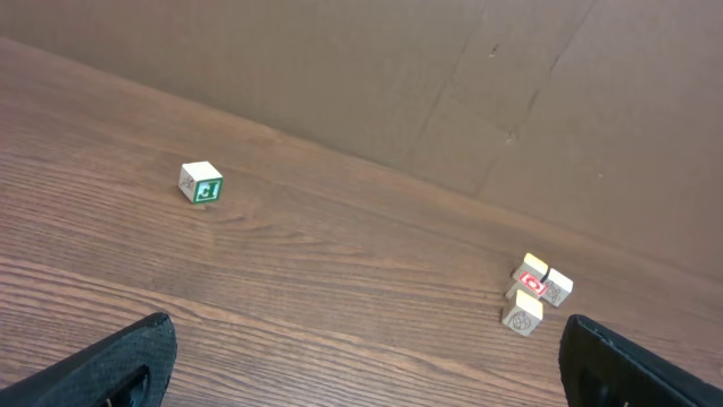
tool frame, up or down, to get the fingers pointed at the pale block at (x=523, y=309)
The gripper should go down.
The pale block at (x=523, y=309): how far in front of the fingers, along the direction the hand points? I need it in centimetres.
22.1 cm or so.
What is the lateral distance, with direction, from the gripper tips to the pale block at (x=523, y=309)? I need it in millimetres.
My estimate is 166 mm to the right.
